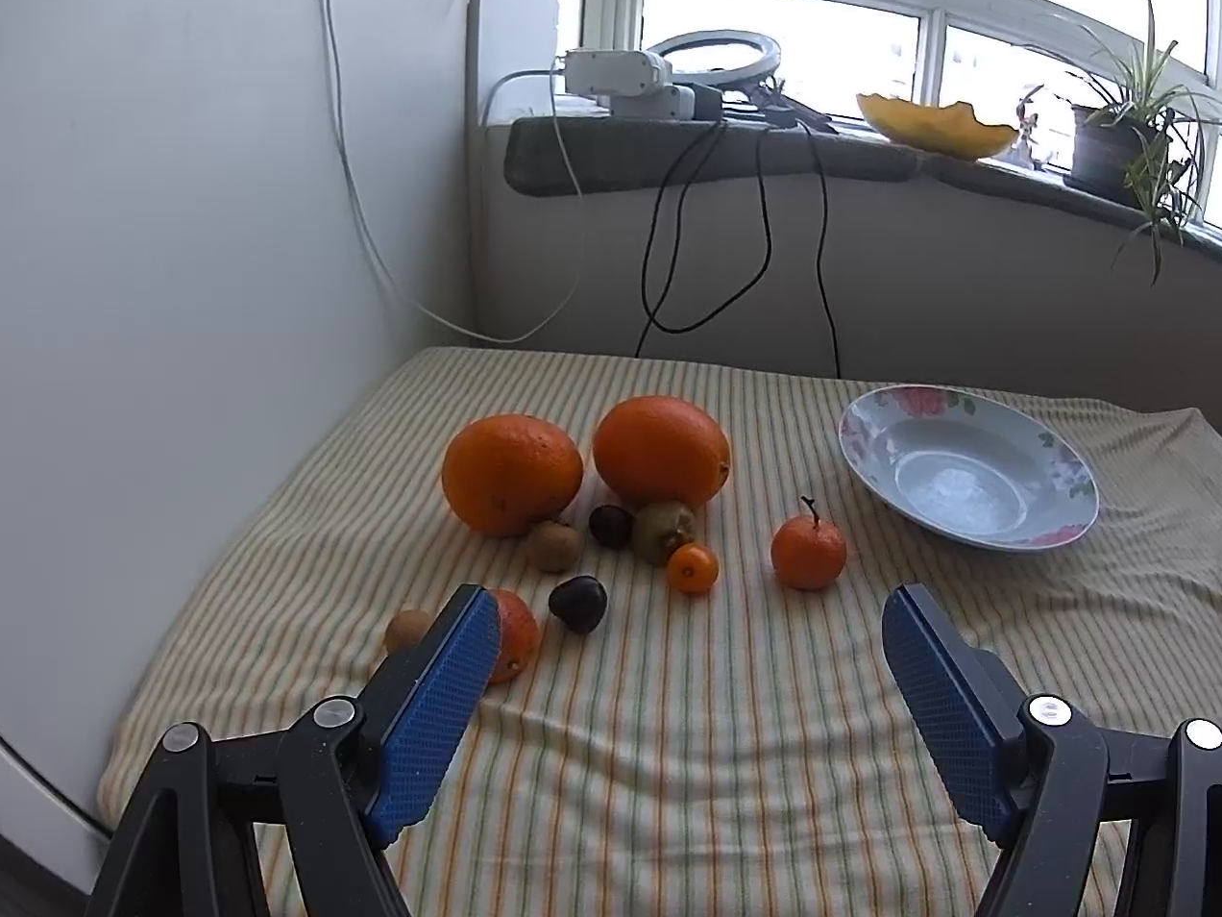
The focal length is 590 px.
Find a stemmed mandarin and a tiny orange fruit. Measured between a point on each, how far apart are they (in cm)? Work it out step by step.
Stemmed mandarin: at (807, 552), depth ≈ 27.2 cm
Tiny orange fruit: at (694, 568), depth ≈ 26.7 cm
Offset in the image plane ≈ 5.4 cm
Depth offset = 27.2 − 26.7 = 0.5 cm
Total distance = √(offset in the image plane² + depth offset²) = √(5.4² + 0.5²) = 5.4 cm
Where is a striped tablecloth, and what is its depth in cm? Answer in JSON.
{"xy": [704, 717], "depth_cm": 21.6}
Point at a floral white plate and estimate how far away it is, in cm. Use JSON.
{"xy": [1048, 458], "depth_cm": 35.7}
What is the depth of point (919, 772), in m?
0.193
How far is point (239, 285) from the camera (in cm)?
26.4
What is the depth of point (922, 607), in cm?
9.7
